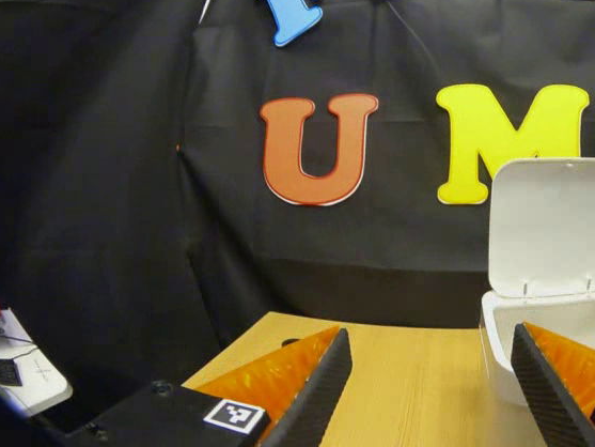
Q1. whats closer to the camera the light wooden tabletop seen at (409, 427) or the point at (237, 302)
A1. the light wooden tabletop seen at (409, 427)

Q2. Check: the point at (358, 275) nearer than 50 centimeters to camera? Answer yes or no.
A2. no

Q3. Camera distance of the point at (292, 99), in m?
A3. 0.785 meters

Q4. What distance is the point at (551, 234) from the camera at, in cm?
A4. 30.4 centimeters

